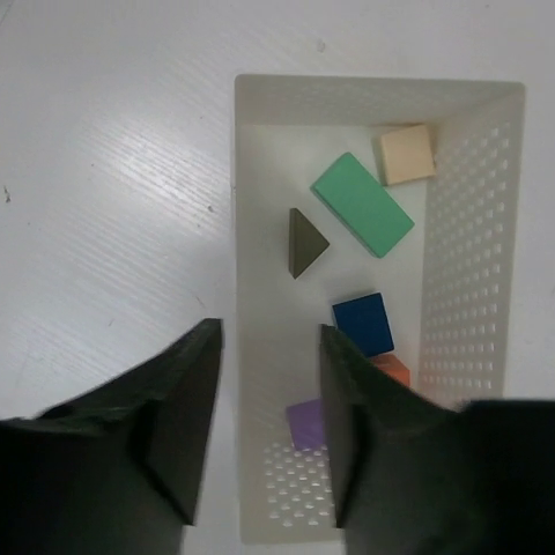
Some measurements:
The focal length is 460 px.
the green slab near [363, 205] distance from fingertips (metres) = 0.14
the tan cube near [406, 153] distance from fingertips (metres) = 0.17
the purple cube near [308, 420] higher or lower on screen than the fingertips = lower
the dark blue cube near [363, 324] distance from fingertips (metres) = 0.13
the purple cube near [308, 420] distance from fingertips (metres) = 0.15
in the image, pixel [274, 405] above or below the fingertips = below
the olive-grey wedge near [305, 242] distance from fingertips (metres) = 0.12
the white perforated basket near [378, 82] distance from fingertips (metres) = 0.13
